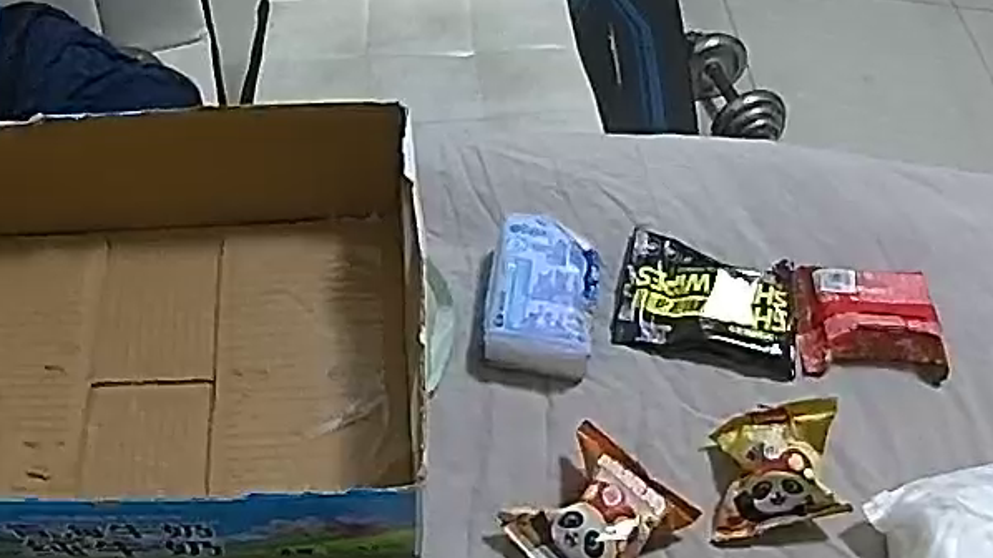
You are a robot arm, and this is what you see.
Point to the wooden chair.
Wooden chair not visible
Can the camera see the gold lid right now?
No
Does this frame include the light blue pack?
Yes
Locate an open empty cardboard box with one point.
(128, 349)
Locate a red pack with one point.
(872, 323)
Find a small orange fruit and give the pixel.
Not in this picture
